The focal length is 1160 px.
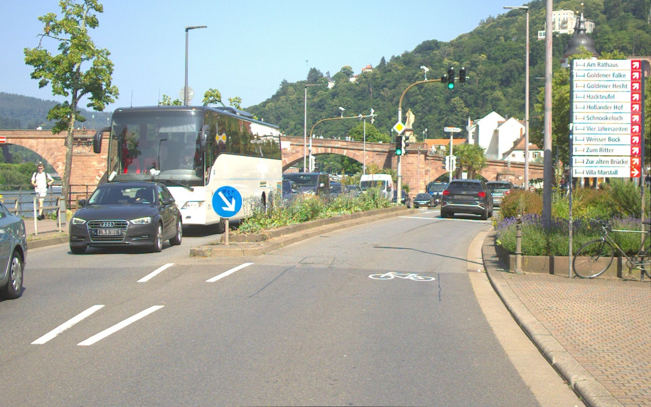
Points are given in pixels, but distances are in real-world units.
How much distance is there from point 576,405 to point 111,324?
5.47m

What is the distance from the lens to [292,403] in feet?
25.5

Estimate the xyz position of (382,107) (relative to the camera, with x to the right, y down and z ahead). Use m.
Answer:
(3.57, -5.47, 69.55)

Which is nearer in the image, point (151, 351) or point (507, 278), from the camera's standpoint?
point (151, 351)

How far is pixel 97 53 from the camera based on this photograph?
3572cm

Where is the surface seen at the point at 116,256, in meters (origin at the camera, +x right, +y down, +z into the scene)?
(-3.81, 1.05, 21.42)

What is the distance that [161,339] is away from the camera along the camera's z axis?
10703mm

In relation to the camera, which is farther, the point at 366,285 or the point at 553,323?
the point at 366,285

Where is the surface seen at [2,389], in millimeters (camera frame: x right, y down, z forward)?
(-2267, 1332, 8213)

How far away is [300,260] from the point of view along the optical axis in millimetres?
20189

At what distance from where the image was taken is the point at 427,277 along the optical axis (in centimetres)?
1740

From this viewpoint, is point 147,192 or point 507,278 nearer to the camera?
point 507,278

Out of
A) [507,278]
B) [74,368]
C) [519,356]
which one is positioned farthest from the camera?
[507,278]

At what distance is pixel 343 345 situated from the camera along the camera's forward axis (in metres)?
10.5

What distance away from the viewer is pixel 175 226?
942 inches

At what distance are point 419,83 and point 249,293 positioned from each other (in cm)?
3460

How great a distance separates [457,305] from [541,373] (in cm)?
468

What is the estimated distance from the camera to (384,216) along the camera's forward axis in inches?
1520

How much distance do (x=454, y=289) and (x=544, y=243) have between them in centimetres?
312

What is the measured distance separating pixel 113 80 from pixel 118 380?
2866 cm

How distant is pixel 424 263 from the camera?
20.4 metres

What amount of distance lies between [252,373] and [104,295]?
234 inches

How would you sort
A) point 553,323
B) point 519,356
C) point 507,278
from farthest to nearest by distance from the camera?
point 507,278
point 553,323
point 519,356
